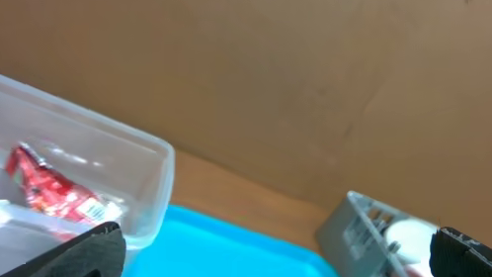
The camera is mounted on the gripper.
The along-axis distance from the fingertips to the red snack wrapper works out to 0.190 meters.
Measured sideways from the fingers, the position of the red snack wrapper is 0.223 meters to the left.
